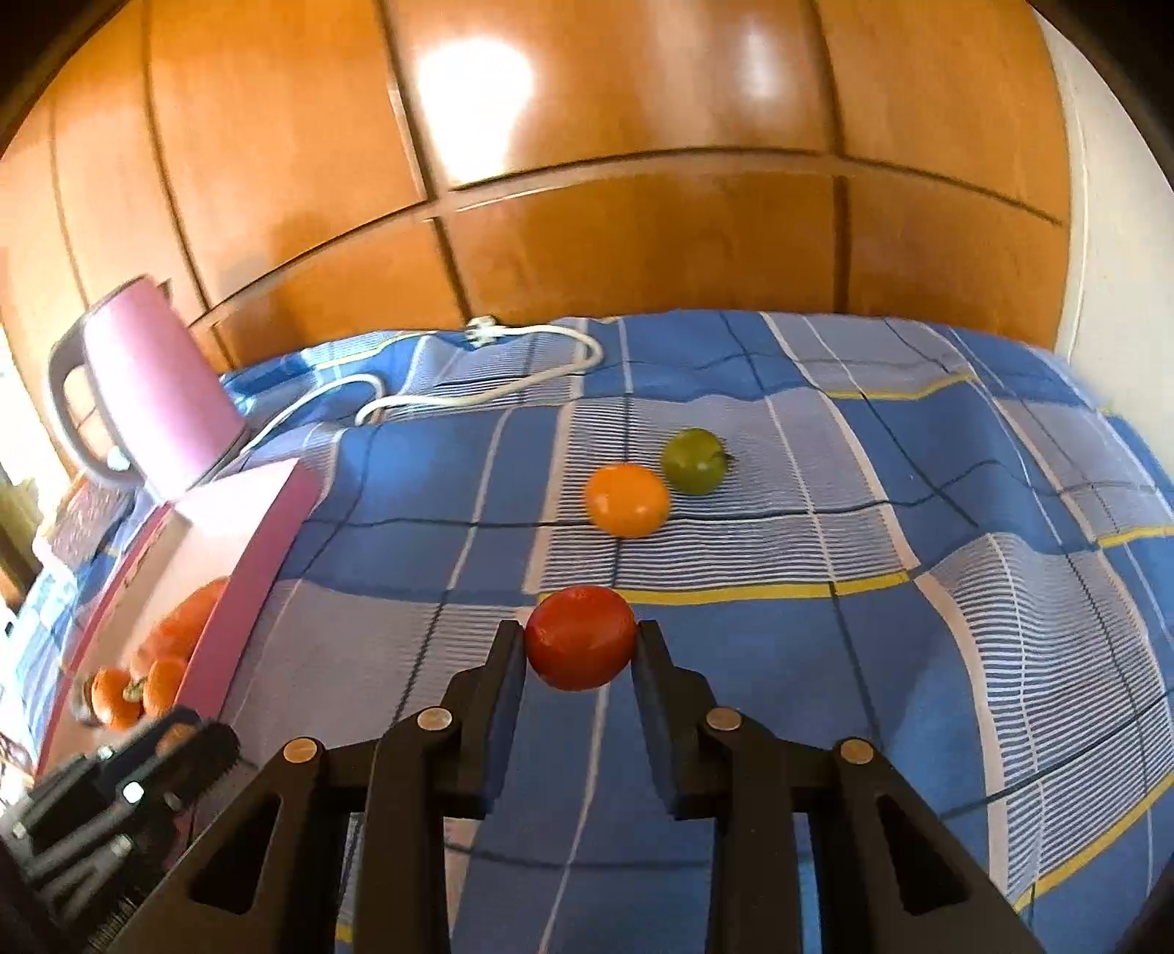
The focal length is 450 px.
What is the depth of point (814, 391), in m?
0.263
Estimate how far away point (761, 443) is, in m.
0.241
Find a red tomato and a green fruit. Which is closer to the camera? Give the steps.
Red tomato: at (580, 638), depth ~ 10.9 cm
Green fruit: at (694, 459), depth ~ 20.9 cm
Comparison: 10.9 < 20.9
Answer: red tomato
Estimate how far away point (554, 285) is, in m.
0.407
